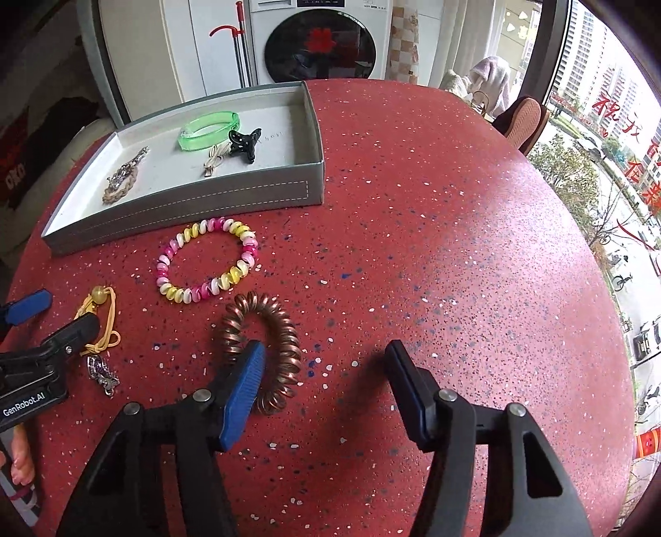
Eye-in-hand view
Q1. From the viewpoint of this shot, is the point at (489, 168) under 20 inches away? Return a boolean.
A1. true

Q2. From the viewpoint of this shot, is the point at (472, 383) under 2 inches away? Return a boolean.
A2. false

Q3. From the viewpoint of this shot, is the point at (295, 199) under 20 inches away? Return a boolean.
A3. true

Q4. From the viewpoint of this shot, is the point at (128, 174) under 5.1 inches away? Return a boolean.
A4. false

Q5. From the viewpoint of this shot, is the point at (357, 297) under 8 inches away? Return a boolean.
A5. true

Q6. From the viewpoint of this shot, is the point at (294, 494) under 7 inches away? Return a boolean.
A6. true

